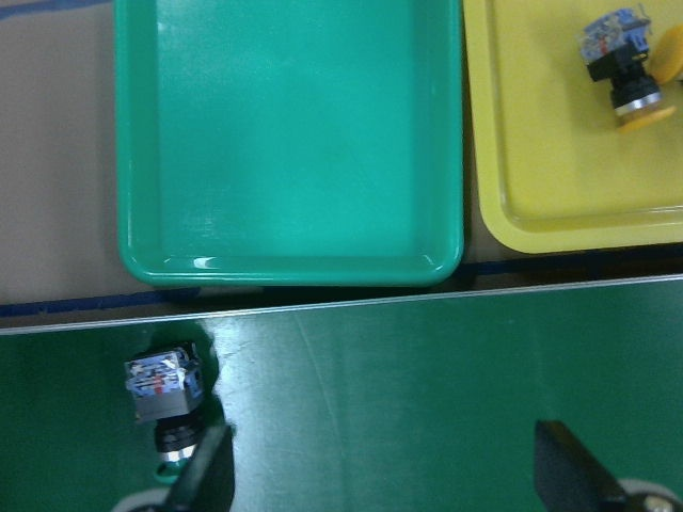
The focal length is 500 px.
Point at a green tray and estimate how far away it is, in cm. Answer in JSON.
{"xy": [290, 128], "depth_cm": 37.9}
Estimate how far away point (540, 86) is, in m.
0.366
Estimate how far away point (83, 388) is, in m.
0.328
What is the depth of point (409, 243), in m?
0.375
